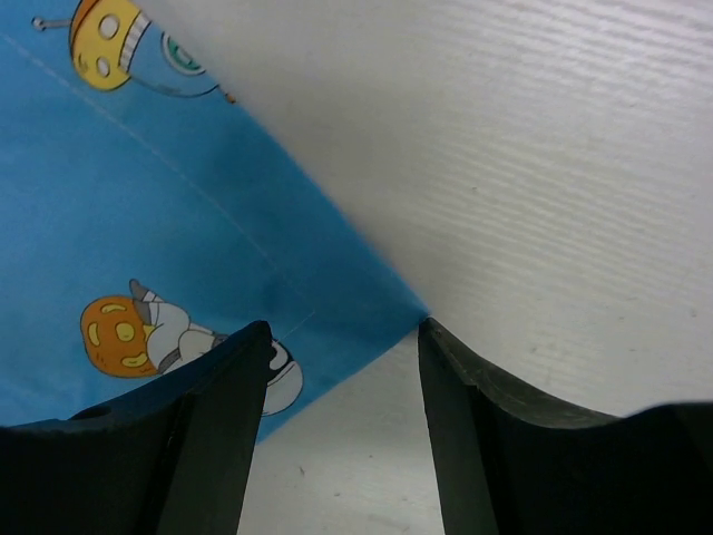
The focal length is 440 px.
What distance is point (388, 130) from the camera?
0.128 meters

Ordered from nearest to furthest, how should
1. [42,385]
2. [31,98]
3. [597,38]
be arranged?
[597,38]
[31,98]
[42,385]

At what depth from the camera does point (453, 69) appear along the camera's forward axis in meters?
0.120

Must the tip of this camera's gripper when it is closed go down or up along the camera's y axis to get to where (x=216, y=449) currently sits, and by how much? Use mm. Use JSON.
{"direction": "down", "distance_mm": 19}

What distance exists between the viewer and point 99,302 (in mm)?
160

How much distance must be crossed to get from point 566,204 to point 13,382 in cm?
21.7

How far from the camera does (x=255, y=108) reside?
12.9cm

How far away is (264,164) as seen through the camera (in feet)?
0.443

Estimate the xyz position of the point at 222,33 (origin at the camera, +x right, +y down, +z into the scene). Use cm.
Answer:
(-3.9, -6.7, 12.3)

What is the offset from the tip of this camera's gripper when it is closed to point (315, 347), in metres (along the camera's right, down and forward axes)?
(-0.010, 0.008, 0.009)

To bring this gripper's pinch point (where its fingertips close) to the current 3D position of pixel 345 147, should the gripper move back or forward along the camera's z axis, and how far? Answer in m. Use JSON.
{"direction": "back", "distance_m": 0.018}

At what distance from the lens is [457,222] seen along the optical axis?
135 millimetres

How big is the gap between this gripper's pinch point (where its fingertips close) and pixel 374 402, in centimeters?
3.5

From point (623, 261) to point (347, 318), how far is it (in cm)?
8.9

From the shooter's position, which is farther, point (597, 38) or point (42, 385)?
point (42, 385)

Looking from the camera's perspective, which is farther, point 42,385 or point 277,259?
point 42,385

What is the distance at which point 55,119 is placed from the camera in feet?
0.447

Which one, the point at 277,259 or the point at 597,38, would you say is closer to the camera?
the point at 597,38

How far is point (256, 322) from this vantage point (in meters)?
0.139

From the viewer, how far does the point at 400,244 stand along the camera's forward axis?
0.139 m

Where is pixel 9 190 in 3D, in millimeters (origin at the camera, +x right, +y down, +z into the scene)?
(-118, -27, 147)

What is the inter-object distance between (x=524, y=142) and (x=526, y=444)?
0.096 m

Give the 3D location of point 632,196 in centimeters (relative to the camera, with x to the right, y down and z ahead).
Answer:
(7.9, -2.1, 12.6)

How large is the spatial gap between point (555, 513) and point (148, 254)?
14.1cm

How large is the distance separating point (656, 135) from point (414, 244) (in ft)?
0.240

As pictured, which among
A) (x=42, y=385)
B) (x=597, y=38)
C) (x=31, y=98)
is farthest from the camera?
(x=42, y=385)
